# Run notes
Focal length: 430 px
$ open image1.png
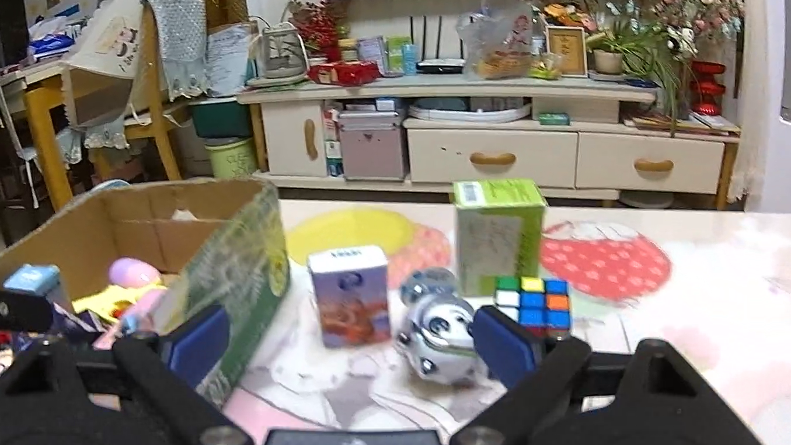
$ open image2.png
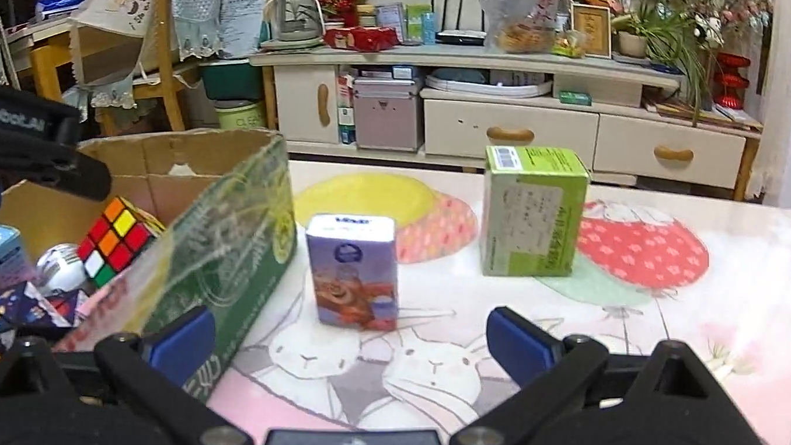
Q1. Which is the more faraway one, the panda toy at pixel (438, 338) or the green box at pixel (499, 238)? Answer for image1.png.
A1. the green box

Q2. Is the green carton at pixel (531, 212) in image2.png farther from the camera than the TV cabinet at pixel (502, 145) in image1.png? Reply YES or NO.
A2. NO

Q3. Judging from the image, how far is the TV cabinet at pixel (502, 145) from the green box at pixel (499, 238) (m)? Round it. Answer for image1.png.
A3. approx. 0.95m

